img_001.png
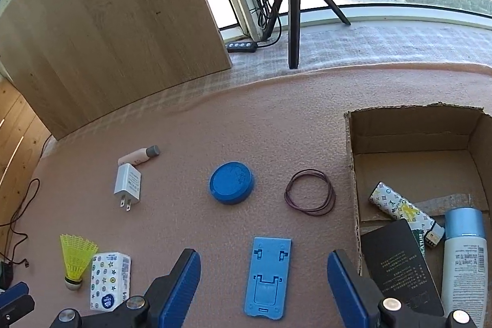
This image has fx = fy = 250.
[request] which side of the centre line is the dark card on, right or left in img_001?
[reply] right
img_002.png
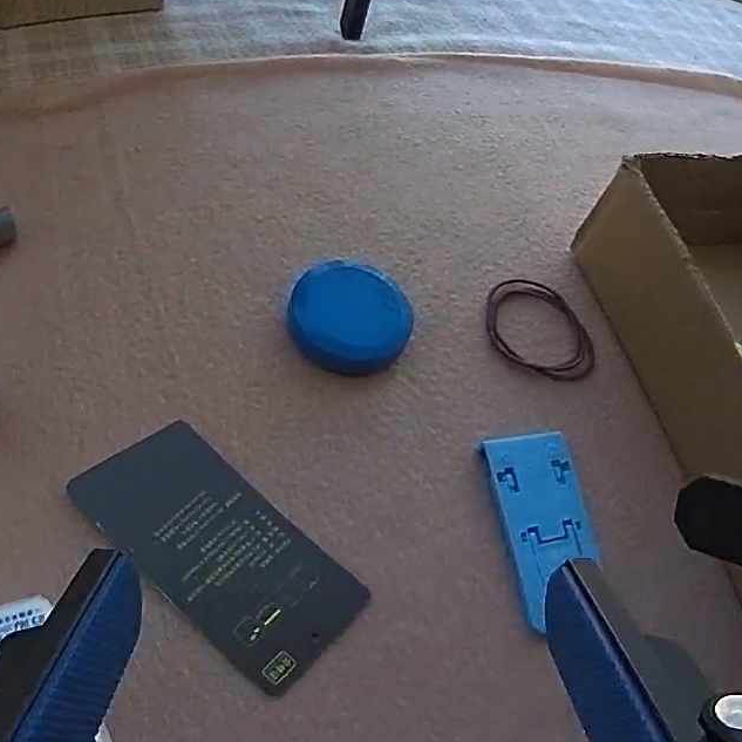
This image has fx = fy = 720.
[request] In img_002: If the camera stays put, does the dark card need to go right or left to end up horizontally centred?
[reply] right
